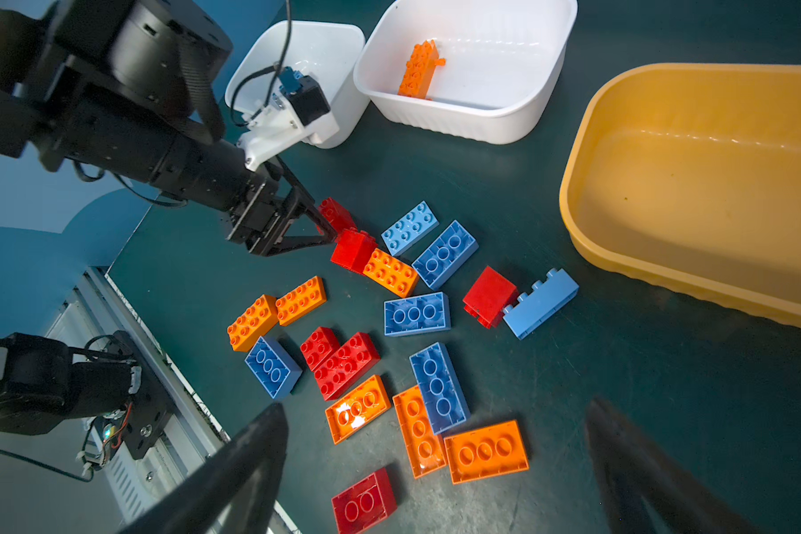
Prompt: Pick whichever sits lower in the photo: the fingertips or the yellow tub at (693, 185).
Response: the fingertips

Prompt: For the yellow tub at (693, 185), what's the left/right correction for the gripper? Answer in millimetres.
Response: 238 millimetres to the right

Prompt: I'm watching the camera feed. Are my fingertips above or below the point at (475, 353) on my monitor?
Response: below

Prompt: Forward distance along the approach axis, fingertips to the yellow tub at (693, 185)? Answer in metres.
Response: 0.205 metres

